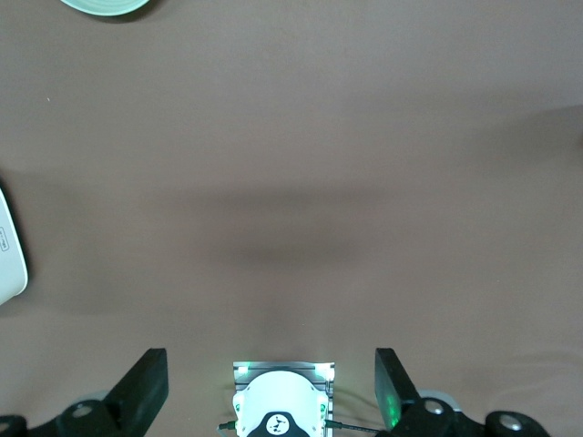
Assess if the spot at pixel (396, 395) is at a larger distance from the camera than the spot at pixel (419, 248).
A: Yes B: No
B
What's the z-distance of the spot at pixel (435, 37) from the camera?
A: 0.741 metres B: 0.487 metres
B
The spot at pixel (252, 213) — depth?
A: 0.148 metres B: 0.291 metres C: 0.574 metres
C
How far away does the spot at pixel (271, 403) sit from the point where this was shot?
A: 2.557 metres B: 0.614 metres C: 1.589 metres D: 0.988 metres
B
